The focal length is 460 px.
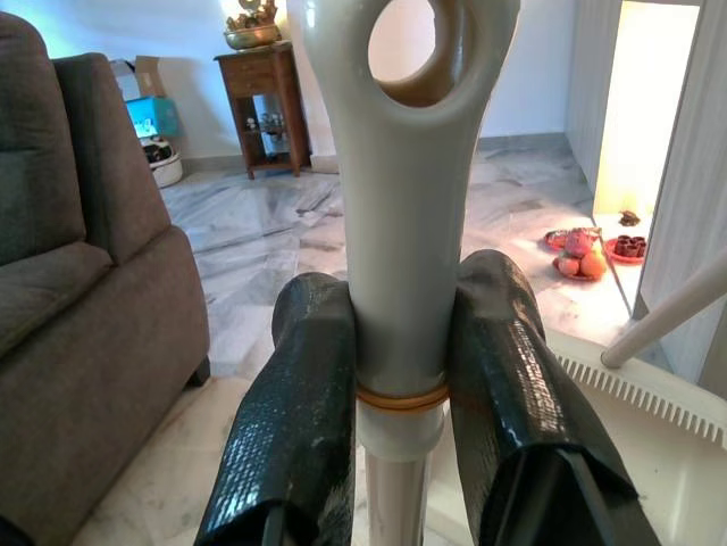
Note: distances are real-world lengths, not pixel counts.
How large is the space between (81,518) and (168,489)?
0.156 meters

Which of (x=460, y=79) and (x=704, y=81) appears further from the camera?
(x=704, y=81)

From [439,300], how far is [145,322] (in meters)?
0.976

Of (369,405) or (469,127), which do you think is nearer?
(469,127)

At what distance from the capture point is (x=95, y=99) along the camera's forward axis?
87.0 centimetres

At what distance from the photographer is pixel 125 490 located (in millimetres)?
970

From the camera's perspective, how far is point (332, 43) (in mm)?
60

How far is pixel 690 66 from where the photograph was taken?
0.929 meters

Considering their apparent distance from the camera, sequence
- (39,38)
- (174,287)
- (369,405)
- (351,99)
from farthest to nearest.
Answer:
(174,287)
(39,38)
(369,405)
(351,99)

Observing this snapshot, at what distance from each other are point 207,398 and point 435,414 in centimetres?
119.6

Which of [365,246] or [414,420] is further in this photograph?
[414,420]

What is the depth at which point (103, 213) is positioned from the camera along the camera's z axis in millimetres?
881

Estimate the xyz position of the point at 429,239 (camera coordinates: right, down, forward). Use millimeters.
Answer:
(10, -5, 74)

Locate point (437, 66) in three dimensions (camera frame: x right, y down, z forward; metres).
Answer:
(0.011, -0.032, 0.071)

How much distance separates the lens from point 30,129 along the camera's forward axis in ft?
2.592

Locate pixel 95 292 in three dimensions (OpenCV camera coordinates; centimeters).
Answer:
(-49.8, 3.8, 84.9)

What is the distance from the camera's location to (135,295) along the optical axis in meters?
0.914

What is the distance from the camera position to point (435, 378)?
0.303 feet

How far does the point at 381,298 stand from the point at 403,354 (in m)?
0.013

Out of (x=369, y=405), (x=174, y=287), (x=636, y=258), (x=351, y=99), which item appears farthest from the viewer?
(x=636, y=258)

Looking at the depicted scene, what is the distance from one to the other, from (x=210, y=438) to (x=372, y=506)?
1.048 m

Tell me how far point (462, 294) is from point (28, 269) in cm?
92.3

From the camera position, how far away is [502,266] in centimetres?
9.8
